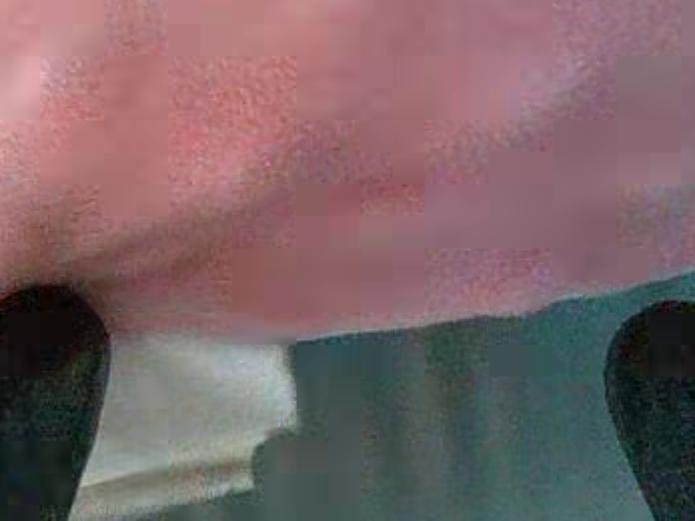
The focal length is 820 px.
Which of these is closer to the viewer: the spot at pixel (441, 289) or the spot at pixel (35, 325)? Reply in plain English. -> The spot at pixel (35, 325) is nearer.
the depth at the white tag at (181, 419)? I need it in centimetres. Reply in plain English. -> Maybe 11.3 centimetres.
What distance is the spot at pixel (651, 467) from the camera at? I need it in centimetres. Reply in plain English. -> 9.5 centimetres from the camera.
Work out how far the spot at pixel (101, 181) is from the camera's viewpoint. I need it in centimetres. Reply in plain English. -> Maybe 8.3 centimetres.
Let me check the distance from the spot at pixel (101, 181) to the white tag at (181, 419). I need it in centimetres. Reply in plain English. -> About 4.3 centimetres, straight-line.
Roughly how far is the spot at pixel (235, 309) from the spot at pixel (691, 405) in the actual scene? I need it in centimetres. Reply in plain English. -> 5.2 centimetres or so.
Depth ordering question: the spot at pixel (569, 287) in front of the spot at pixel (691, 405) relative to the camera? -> no
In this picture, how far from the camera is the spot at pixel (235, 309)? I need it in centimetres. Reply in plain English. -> Maybe 10.0 centimetres.
